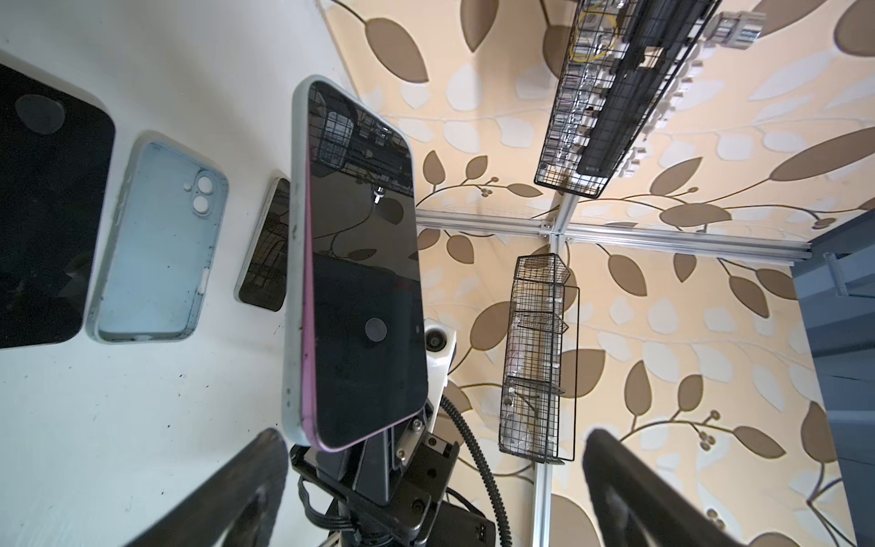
Using the camera's axis convention (x right, y down, z forward), give the vector in cm that goes from the gripper's fingertips to the phone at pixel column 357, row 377.
Answer: (-3.2, -1.2, 3.0)
